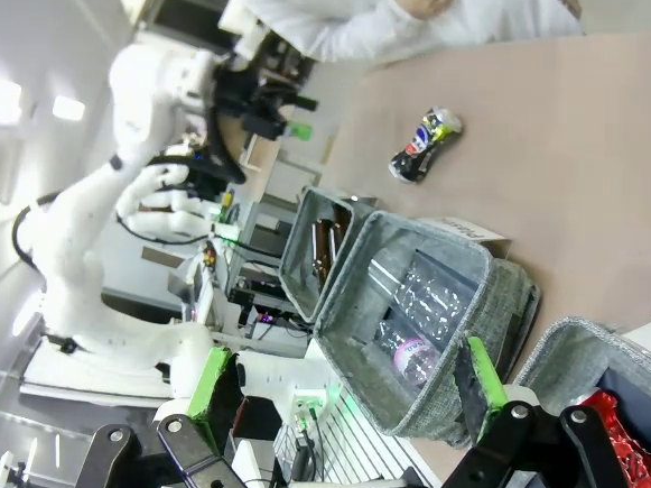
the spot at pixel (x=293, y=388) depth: 37.8 in.
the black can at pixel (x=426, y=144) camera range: 24.0 in.
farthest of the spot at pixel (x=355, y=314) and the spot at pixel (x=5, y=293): The spot at pixel (x=5, y=293).
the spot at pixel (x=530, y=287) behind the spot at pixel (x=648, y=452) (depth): 6.7 in.
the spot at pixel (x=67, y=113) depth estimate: 127.6 in.
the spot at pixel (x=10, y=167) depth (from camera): 100.6 in.
